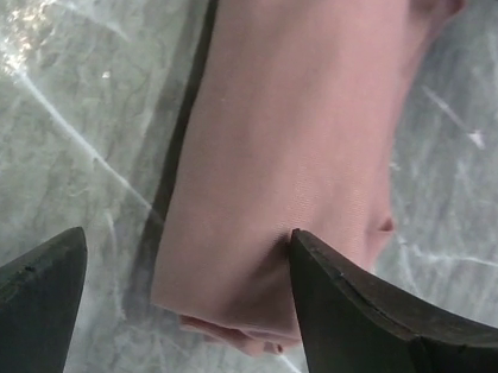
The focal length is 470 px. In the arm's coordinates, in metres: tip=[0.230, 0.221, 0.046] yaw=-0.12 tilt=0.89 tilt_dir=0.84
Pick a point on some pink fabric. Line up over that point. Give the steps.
Pink fabric: pixel (333, 7)
Spot straight below the gripper: (166, 232)
Gap right in the image ≈ 0.058 m
Gap up in the image ≈ 0.076 m
Image right, in the arm's axes = (cos(yaw), sin(yaw)) = (cos(-0.12), sin(-0.12)) = (0.993, -0.120)
Image up, in the arm's axes = (-sin(yaw), cos(yaw)) = (0.120, 0.993)
Move = gap right × image right + gap up × image up = 0.058 × (0.993, -0.120) + 0.076 × (0.120, 0.993) = (0.067, 0.069) m
Goal = tip + move = (0.230, 0.221) + (0.067, 0.069) = (0.297, 0.290) m
Distance to move = √(0.067² + 0.069²) = 0.096 m
Lined up before the move (within 0.02 m)? 0.096 ≥ 0.02, so no
